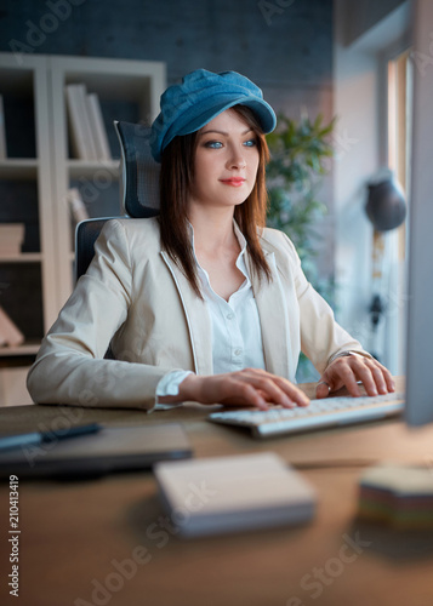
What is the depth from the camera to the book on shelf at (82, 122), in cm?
263.7
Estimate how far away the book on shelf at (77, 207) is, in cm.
269.3
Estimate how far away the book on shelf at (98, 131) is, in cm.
266.2
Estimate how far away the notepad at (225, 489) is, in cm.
35.7
